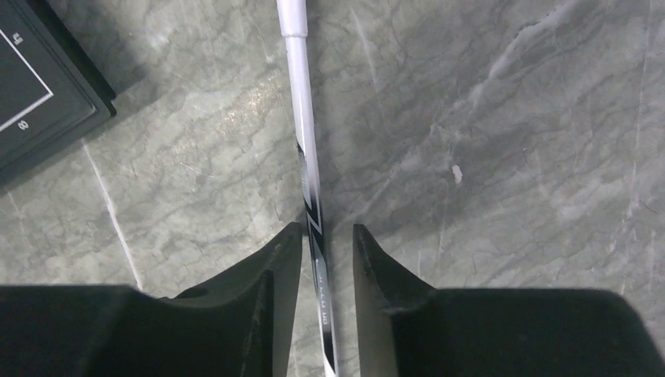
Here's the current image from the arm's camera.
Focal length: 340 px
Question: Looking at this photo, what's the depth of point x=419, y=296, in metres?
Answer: Somewhere near 0.07 metres.

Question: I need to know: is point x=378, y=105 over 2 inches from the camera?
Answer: yes

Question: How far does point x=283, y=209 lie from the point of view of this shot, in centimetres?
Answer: It's 15 centimetres away.

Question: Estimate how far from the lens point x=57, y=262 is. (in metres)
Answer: Looks like 0.17 metres.

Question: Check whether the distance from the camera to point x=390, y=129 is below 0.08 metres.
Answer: no

